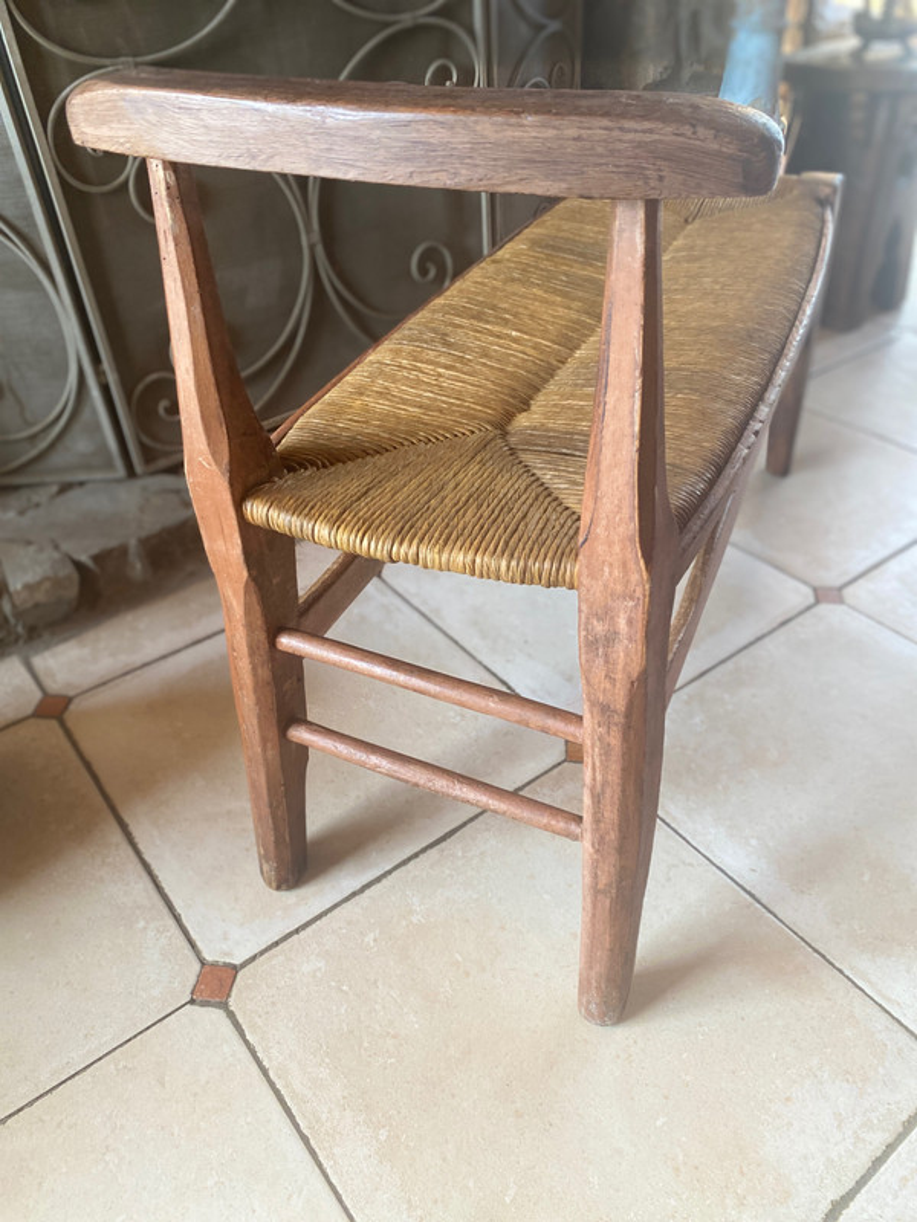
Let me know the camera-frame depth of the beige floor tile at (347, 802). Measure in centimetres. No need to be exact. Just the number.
135

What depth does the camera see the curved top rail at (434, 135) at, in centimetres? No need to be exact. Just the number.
75

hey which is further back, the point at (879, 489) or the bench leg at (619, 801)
point at (879, 489)

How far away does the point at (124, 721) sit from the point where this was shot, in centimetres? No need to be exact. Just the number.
147

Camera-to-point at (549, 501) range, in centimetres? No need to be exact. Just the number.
95

